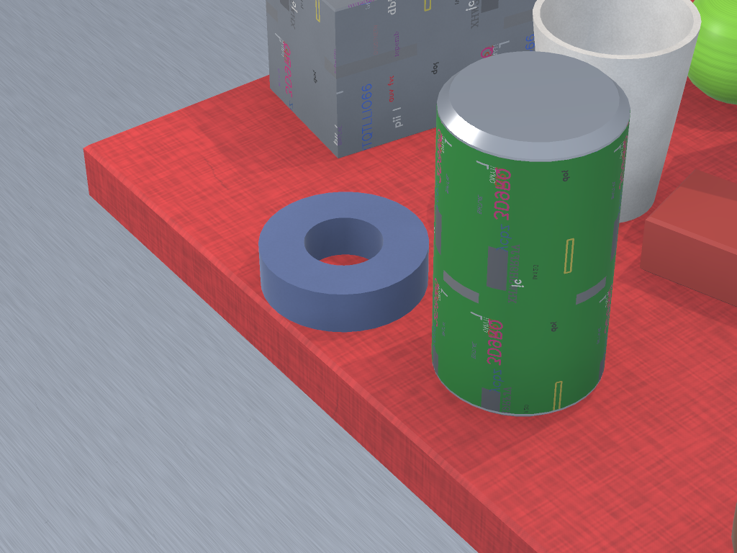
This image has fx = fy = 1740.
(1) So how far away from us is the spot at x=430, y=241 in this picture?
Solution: About 0.729 meters from the camera.
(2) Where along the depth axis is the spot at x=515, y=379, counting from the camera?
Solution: The camera is 0.627 meters from the spot at x=515, y=379.
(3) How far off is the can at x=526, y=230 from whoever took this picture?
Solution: About 0.586 meters.
